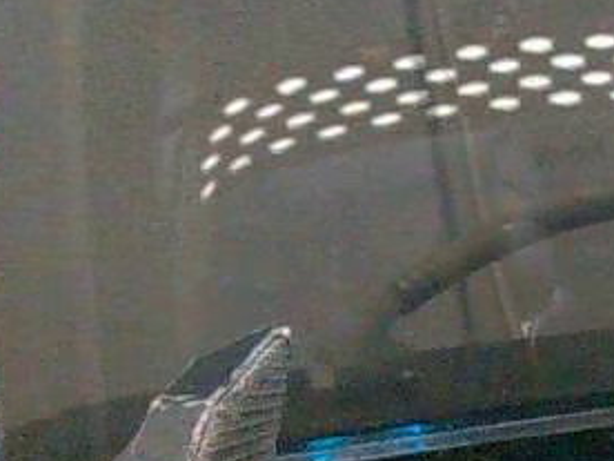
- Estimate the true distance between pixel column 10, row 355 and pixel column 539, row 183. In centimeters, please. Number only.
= 20.7
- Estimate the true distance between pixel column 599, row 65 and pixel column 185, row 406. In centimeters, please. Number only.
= 28.8
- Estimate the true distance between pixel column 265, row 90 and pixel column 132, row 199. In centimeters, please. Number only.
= 6.2
